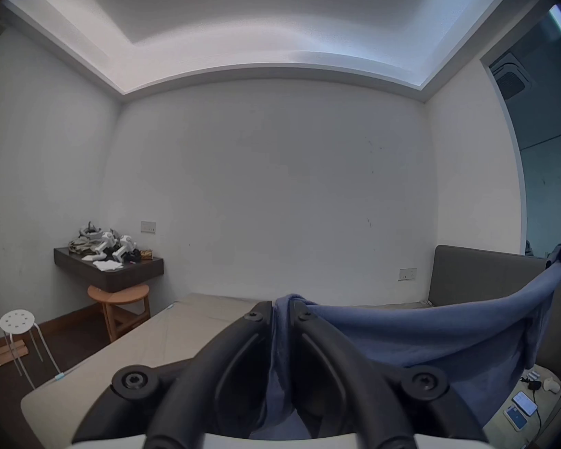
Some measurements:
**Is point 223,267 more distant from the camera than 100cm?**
yes

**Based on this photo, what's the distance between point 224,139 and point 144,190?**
85cm

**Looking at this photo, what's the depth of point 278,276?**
139cm

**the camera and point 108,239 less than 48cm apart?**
no

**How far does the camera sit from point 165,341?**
73cm

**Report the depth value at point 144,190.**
144cm

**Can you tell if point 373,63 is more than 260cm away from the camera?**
no

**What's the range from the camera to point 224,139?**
140cm

